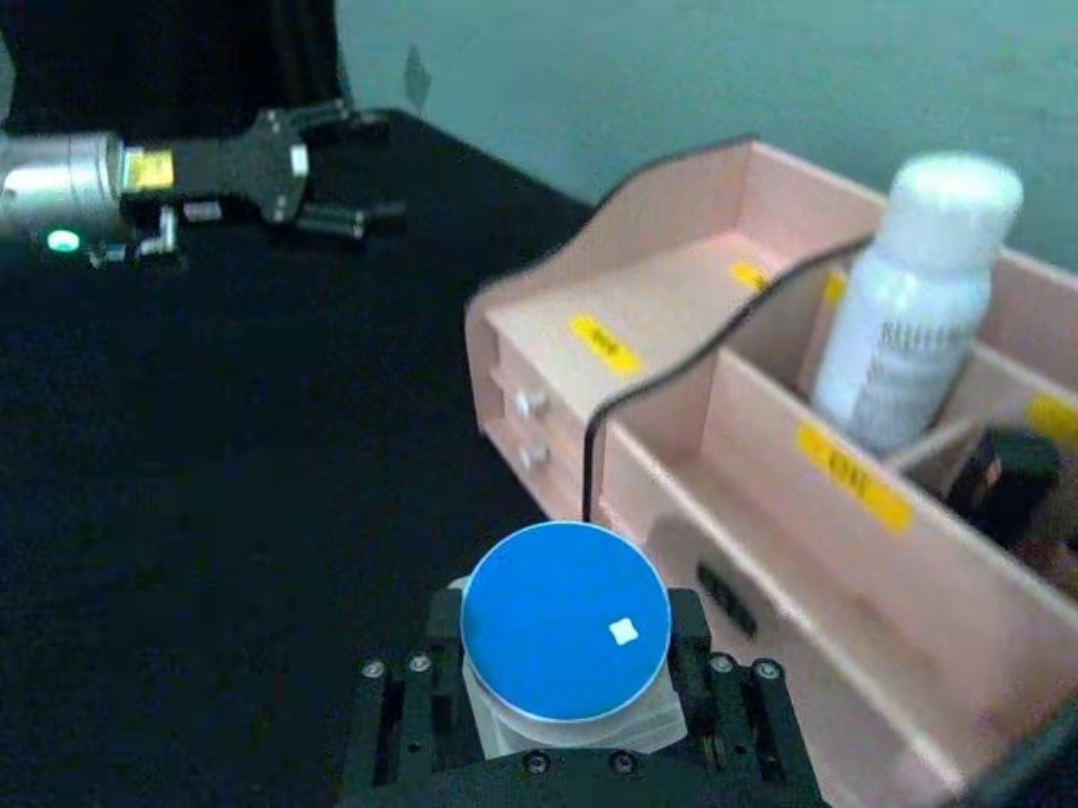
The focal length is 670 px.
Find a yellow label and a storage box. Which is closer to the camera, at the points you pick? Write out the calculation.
Yellow label: at (885, 504), depth ≈ 22.7 cm
Storage box: at (645, 361), depth ≈ 31.2 cm
Compare the depths: 22.7 < 31.2
Closer to the camera: yellow label
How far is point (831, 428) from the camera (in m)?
0.242
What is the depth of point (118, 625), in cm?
30.9
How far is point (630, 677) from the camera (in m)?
0.141
